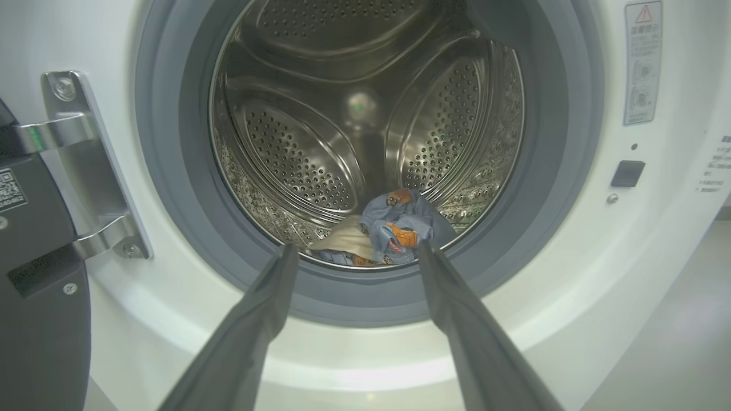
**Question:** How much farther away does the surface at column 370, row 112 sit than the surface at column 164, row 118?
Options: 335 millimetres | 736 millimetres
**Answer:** 335 millimetres

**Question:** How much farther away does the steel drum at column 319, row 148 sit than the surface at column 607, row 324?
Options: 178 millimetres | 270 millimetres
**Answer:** 270 millimetres

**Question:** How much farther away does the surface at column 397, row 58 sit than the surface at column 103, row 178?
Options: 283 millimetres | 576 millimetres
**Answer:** 283 millimetres

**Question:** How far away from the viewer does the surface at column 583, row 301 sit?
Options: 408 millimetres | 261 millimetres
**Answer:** 261 millimetres

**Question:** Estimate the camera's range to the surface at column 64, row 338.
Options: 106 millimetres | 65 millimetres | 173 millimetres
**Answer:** 173 millimetres

